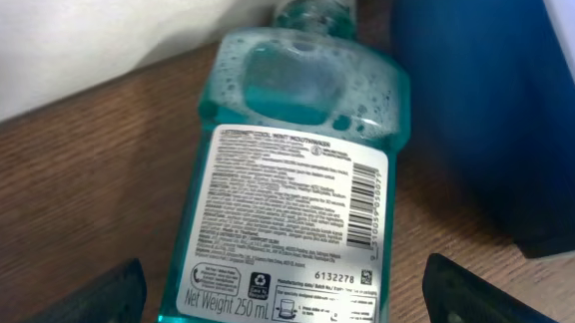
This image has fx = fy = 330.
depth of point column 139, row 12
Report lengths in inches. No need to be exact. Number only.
5

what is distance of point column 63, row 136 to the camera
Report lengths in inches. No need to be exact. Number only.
5

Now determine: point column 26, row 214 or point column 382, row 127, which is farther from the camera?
point column 26, row 214

